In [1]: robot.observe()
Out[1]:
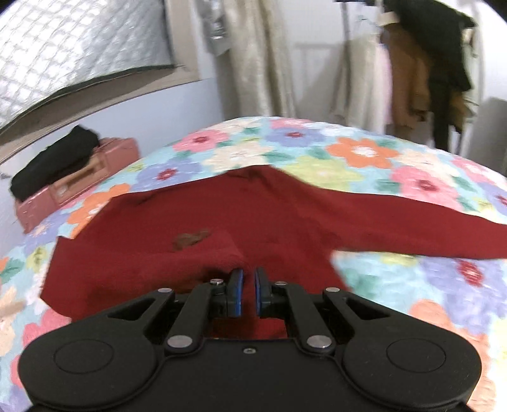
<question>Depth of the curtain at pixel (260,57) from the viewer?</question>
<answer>Looks like 0.922 m.</answer>
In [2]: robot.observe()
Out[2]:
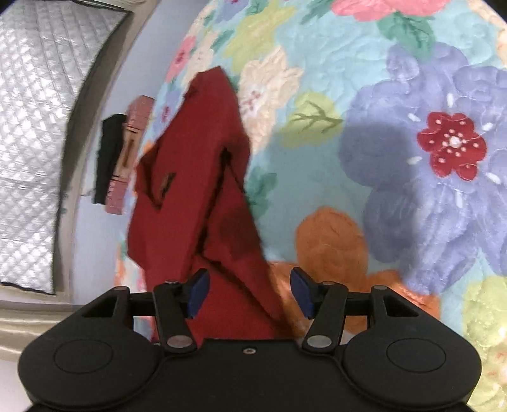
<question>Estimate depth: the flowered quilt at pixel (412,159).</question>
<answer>Looks like 0.109 m.</answer>
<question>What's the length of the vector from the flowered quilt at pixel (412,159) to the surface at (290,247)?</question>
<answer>Around 0.106 m.</answer>
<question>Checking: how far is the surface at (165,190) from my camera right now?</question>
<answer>Around 0.341 m.</answer>
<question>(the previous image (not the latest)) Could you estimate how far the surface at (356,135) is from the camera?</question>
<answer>The surface at (356,135) sits about 0.570 m away.</answer>
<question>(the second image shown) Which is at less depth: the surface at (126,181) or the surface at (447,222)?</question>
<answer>That's the surface at (447,222).</answer>
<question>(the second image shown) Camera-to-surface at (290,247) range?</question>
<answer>Approximately 0.172 m.</answer>
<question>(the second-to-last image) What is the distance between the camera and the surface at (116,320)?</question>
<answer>Maybe 0.060 m.</answer>
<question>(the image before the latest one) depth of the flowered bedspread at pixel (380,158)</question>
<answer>The depth is 0.447 m.</answer>
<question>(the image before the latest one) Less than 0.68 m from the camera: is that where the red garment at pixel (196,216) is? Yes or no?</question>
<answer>Yes.</answer>
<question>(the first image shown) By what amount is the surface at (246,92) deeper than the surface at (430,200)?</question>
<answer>Around 0.708 m deeper.</answer>
